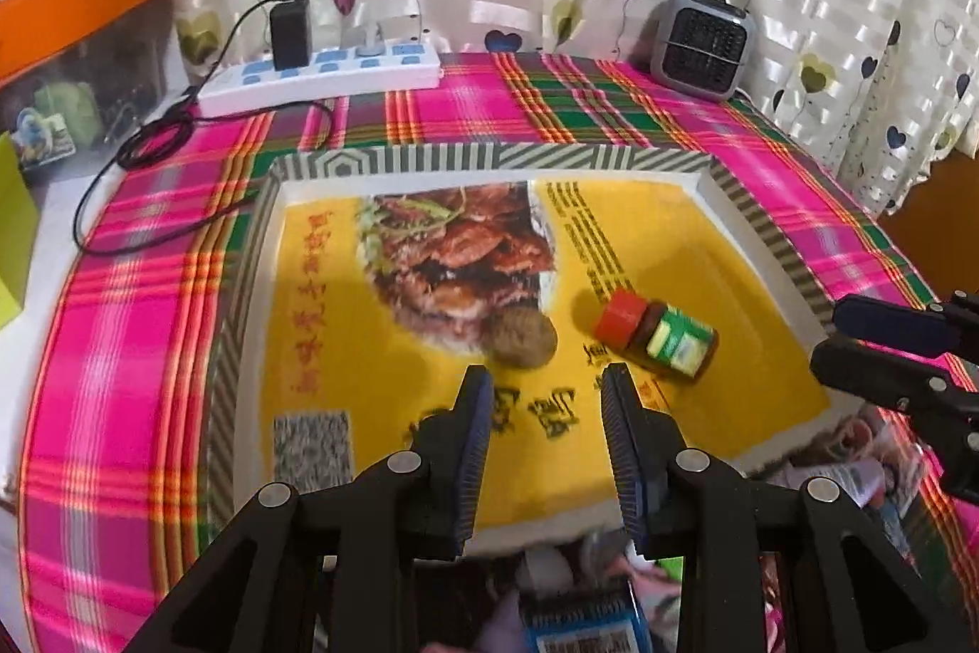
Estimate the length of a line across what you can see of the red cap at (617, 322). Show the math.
Physical size ≈ 2.8 cm
Edges: (606, 344), (634, 293)
Apparent size = √((634 - 606)² + (344 - 293)²) = 58 px
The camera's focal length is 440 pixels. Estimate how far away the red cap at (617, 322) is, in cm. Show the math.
Depth = focal length × physical size / apparent size = 440 × 2.8 / 58 = 21.2 cm
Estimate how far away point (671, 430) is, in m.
0.087
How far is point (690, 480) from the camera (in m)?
0.071
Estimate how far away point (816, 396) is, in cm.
21.8
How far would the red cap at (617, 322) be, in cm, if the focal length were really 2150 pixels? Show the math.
Depth = focal length × physical size / apparent size = 2150 × 2.8 / 58 = 103.8 cm
